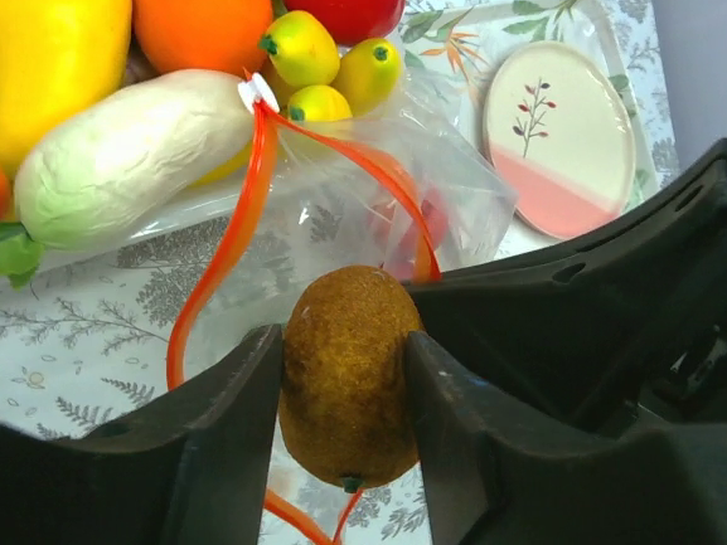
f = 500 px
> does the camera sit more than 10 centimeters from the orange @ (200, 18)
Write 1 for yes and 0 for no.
1
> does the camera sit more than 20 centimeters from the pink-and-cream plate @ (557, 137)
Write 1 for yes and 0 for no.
1
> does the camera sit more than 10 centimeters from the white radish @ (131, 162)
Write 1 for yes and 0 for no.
1
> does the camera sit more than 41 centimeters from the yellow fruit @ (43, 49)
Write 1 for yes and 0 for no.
0
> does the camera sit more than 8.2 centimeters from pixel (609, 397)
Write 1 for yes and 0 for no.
1
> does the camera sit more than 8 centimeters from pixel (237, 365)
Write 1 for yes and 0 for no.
1
